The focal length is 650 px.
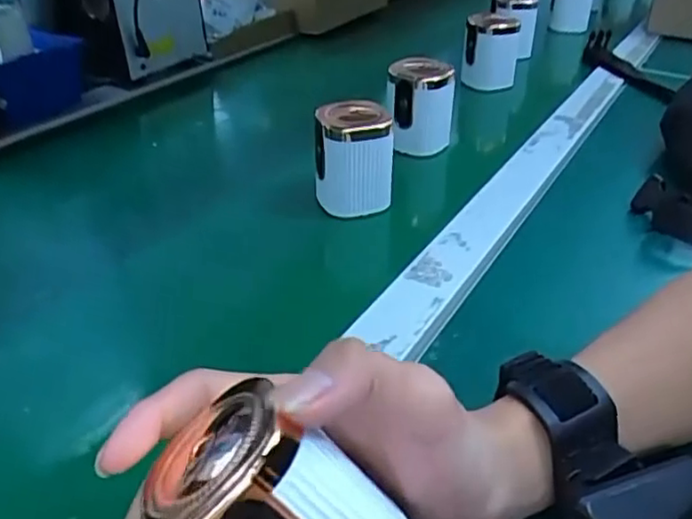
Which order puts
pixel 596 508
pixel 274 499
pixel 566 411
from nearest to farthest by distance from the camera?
pixel 274 499, pixel 596 508, pixel 566 411

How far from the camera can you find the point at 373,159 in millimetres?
471

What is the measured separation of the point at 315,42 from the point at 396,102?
41.7 cm

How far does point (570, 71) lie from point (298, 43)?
0.436 meters

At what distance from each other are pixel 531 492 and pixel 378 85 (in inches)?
31.06

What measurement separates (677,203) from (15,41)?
0.585 meters

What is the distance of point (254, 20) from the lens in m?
0.867

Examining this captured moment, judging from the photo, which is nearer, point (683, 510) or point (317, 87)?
point (683, 510)

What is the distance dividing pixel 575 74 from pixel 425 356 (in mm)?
817

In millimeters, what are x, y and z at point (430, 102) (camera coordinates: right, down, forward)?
(74, -136, 556)

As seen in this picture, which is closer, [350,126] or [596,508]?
[596,508]

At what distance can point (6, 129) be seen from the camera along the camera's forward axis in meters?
0.598

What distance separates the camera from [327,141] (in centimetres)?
46.1

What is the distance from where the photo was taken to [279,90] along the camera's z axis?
922 millimetres

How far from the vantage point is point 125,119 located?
0.721m

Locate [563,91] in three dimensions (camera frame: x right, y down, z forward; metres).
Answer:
(0.354, -0.273, 1.037)

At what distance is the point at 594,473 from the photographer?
254 mm

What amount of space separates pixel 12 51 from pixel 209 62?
0.241 metres

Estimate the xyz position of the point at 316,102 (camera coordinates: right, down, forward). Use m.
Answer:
(-0.044, -0.234, 0.962)

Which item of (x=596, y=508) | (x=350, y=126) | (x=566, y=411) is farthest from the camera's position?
(x=350, y=126)

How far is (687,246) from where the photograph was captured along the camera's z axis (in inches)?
17.80

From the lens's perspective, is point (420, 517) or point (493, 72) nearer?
point (420, 517)

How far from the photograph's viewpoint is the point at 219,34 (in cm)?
82.7
